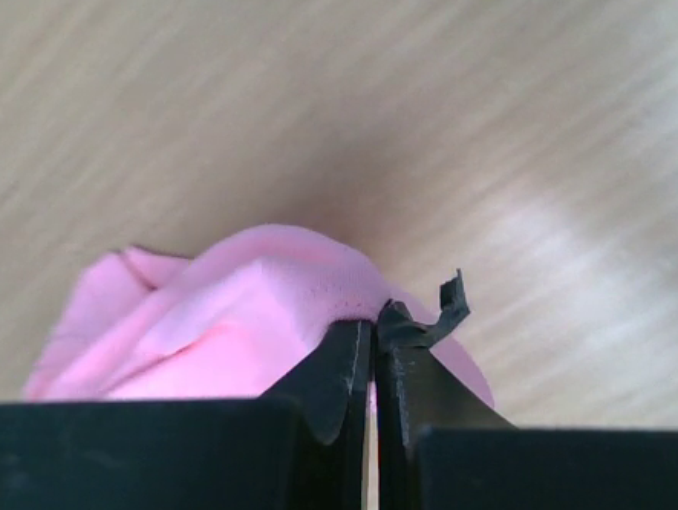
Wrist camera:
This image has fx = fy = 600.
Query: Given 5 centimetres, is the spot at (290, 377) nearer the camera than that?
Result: No
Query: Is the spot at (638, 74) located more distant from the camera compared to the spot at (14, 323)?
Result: No
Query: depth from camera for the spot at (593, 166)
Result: 36.3 centimetres
